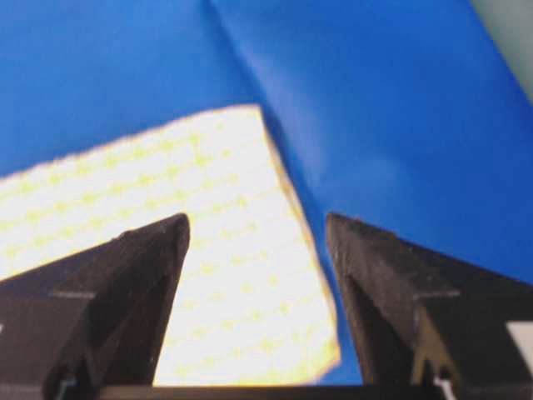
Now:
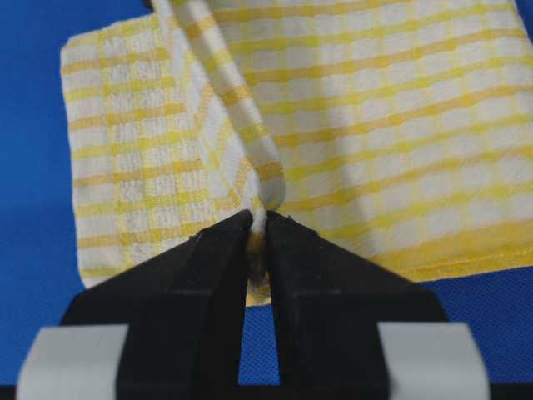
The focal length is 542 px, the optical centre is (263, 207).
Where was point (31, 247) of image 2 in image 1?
out of view
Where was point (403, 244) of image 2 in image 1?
out of view
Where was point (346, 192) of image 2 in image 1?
out of view
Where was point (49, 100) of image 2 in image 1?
out of view
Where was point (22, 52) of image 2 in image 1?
out of view
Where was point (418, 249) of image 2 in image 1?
out of view
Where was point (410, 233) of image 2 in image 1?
out of view
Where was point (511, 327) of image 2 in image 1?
out of view
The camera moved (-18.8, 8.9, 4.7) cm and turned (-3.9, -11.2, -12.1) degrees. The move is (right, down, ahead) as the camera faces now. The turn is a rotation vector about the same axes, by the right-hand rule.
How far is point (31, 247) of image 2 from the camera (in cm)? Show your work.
Same point in image 1: out of view, so can't triangulate
Depth ≈ 23.4 cm
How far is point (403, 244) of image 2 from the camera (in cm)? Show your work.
Same point in image 1: out of view, so can't triangulate
Depth ≈ 19.9 cm
